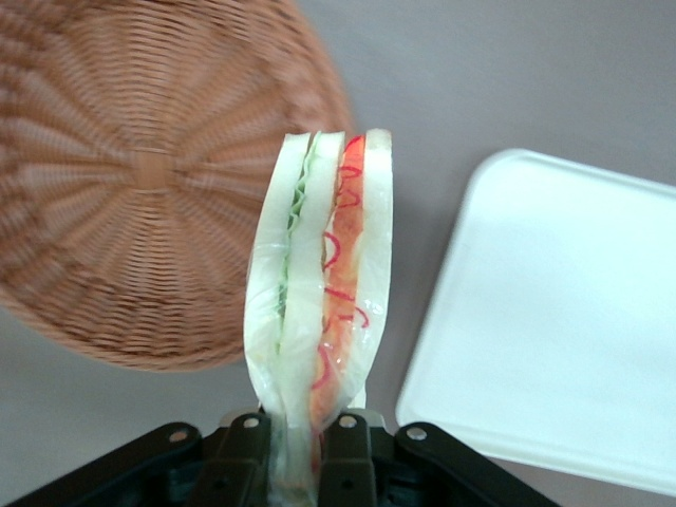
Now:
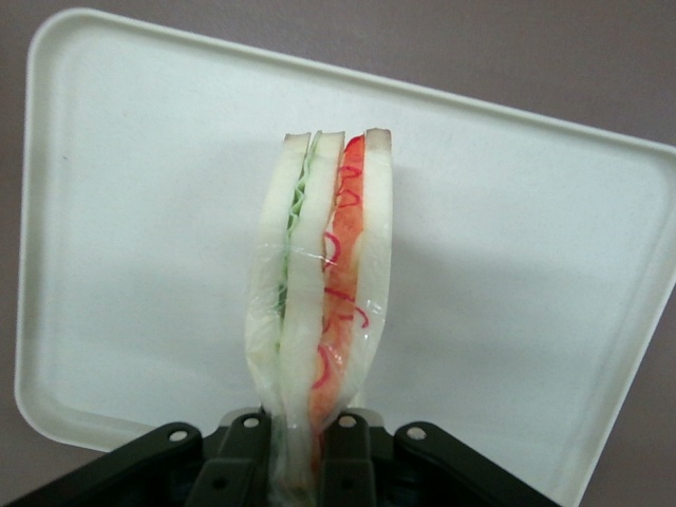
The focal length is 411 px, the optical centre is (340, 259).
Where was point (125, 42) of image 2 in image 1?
[532, 165]
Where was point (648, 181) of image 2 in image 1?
out of view
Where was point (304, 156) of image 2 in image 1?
moved
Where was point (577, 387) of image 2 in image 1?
out of view
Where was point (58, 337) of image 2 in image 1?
[426, 368]
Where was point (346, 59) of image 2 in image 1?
out of view
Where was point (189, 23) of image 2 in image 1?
[582, 152]
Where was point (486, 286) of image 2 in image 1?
out of view
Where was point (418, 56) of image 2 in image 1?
out of view
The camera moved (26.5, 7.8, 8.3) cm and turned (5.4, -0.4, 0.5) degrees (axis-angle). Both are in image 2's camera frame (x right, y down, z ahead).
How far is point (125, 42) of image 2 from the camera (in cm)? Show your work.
Match in image 1: (532, 165)
Lens distortion: small
Without the rotation = (532, 165) rotated by (-5.4, 0.4, -0.5) degrees = (532, 203)
Parallax in x = 532 - 125 = 407 px
Pixels from centre = 532 - 340 = 192 px
Depth = (focal length * move right - pixels from centre * move ahead) / parallax = (411 * 26.5 - 192 * 8.3) / 407 = (10891.5 - 1593.6) / 407 = 9297.9 / 407 = 22.8 cm
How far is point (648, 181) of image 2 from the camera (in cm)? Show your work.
Match in image 1: out of view, so can't triangulate
Depth by eye ≈ 23.4 cm
